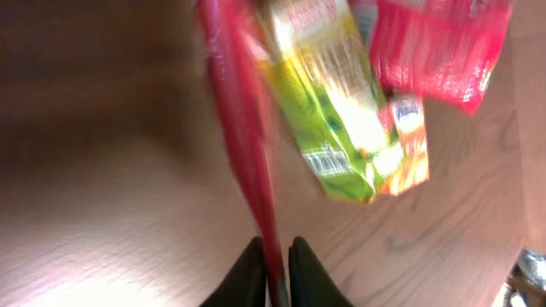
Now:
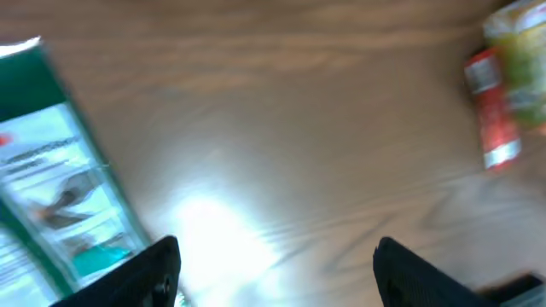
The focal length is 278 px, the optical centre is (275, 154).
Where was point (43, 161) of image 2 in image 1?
out of view
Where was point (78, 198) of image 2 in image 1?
out of view
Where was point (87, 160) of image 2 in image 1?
out of view
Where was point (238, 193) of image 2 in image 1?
out of view
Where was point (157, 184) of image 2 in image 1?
out of view
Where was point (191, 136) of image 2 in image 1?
out of view
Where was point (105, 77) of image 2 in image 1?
out of view
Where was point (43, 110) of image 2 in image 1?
out of view
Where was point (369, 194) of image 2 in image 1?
out of view
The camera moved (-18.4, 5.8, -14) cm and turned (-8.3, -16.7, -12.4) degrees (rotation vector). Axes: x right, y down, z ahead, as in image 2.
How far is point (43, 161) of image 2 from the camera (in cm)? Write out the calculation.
In image 1: out of view, so can't triangulate
Depth by eye ≈ 20.1 cm
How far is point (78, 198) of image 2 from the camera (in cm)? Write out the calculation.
In image 1: out of view, so can't triangulate
Depth by eye ≈ 21.3 cm
